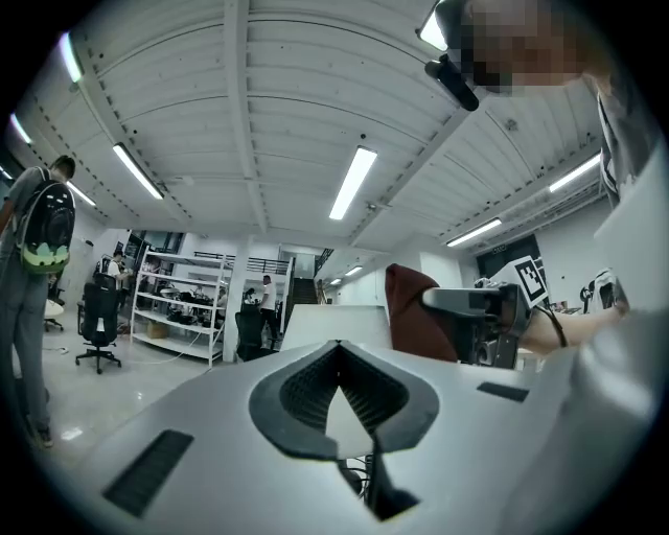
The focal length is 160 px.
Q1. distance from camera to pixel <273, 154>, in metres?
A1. approx. 1.673 metres

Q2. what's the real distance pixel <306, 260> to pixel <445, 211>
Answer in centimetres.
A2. approx. 479.4 centimetres

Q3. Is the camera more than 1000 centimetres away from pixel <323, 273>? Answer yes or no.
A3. no

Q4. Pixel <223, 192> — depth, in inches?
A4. approx. 89.3 inches

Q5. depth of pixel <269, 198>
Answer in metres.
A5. approx. 2.488 metres

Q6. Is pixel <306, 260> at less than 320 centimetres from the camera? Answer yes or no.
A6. no

